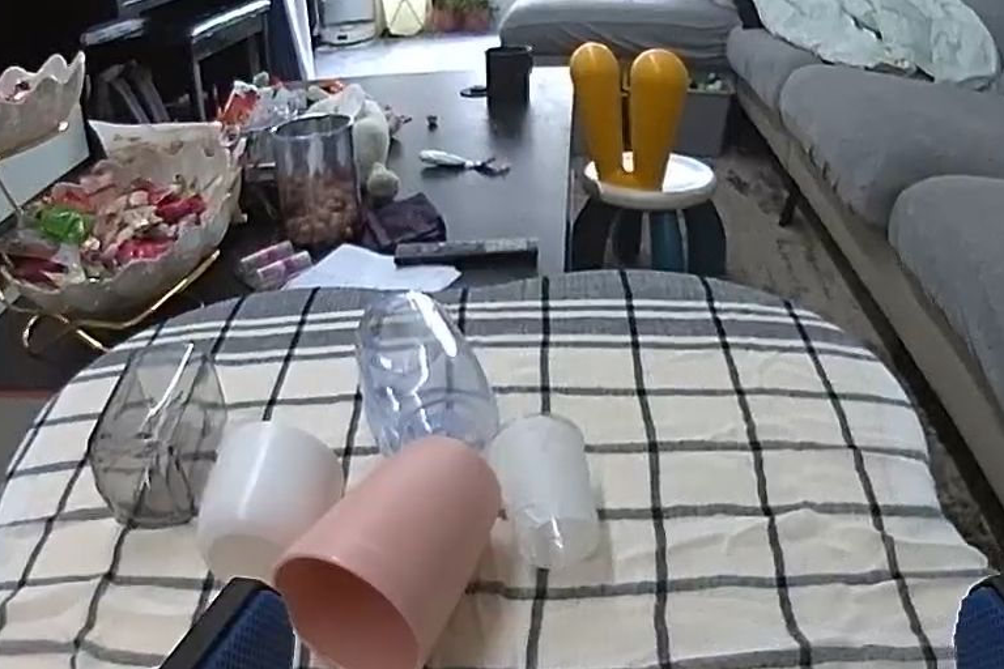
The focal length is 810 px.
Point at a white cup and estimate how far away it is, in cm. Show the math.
Position in the image: (543, 461)
Opposite edges: (526, 417), (573, 563)
Size in the image = sqrt((573 - 526)^2 + (563 - 417)^2) = 153 px
True size: about 7.5 cm
Distance from the camera = focal length * true size / size in the image = 810 * 7.5 / 153 = 39.7 cm
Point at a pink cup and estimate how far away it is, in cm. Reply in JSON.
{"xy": [375, 579], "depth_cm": 28.5}
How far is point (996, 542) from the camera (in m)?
1.023
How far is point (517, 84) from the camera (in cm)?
144.5
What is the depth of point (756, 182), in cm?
221.1
